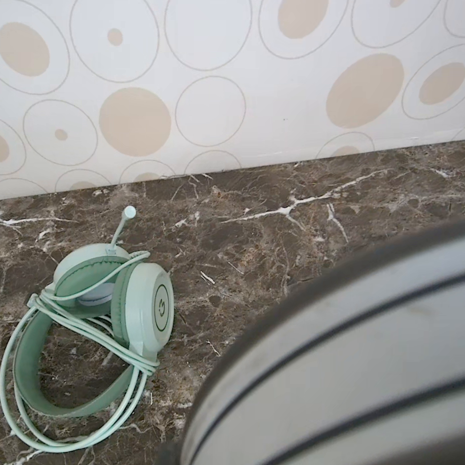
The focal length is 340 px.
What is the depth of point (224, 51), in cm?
42.2
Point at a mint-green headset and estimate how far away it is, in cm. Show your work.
Location: (109, 295)
Endpoints: (29, 298), (157, 366)
Apparent span = sqrt((157 - 29)**2 + (366 - 298)**2) = 145 px
Real span ~ 17.6 cm
Depth = focal length * real span / apparent span = 340 * 17.6 / 145 = 41.3 cm
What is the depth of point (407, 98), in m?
0.495
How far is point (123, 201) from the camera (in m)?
0.551
